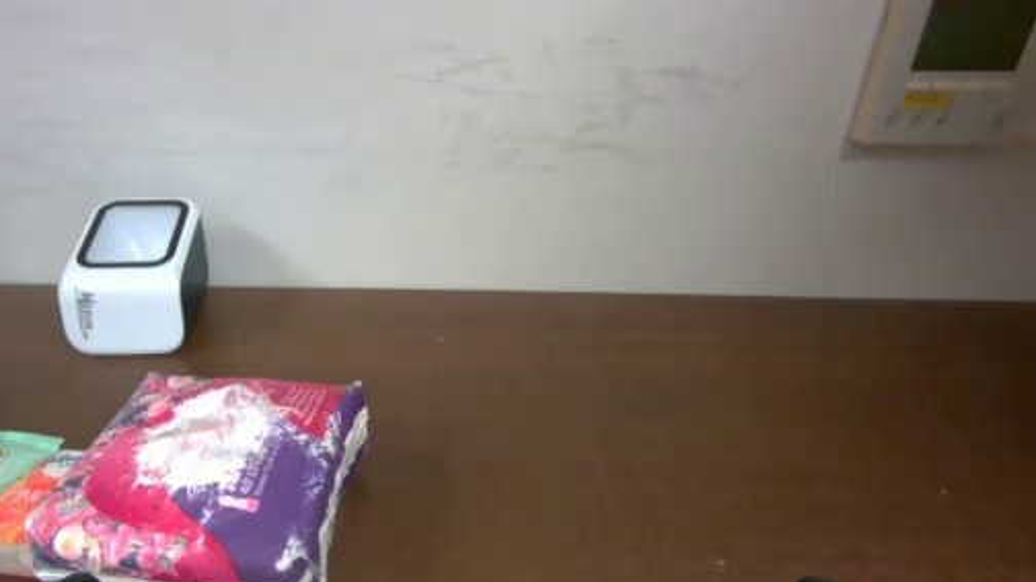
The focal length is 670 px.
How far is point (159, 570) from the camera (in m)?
0.270
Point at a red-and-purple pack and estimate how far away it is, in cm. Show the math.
Location: (190, 506)
Edges: (70, 475), (337, 503)
Span in the image = sqrt((337 - 70)^2 + (503 - 475)^2) = 268 px
Actual span ≈ 12.0 cm
Depth = focal length * actual span / span in the image = 670 * 12.0 / 268 = 30.0 cm
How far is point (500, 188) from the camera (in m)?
0.575
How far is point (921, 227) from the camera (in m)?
0.578
